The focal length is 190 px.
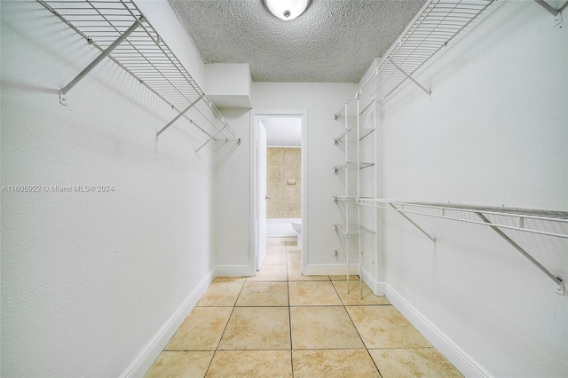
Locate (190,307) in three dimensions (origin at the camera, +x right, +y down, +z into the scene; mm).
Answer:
(-767, 970, 1578)

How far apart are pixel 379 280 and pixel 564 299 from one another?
49.6 inches

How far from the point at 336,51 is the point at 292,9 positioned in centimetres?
63

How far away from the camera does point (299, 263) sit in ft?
8.83

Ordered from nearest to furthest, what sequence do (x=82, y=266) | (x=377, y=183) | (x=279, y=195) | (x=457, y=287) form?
(x=82, y=266) → (x=457, y=287) → (x=377, y=183) → (x=279, y=195)

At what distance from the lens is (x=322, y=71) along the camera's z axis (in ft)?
6.68

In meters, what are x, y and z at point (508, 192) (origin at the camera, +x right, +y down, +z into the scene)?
(0.95, 0.01, 0.82)

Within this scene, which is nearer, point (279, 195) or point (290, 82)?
point (290, 82)

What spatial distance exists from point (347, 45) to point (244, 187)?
66.7 inches

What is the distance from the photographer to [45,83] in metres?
0.62

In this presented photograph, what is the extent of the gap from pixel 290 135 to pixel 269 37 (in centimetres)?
237

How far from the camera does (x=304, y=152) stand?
225 centimetres

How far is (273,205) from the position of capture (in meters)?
4.73

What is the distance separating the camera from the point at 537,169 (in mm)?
729

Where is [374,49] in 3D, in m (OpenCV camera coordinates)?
(0.81, -1.26, 1.73)

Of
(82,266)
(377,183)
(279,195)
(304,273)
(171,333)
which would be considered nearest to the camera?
(82,266)

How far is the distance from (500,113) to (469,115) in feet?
0.48

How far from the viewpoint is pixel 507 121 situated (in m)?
0.82

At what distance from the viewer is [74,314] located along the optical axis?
70 cm

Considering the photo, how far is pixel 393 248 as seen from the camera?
1.70 m

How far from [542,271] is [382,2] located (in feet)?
5.50

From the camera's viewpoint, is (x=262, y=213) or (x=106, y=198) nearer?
(x=106, y=198)

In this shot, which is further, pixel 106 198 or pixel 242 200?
pixel 242 200
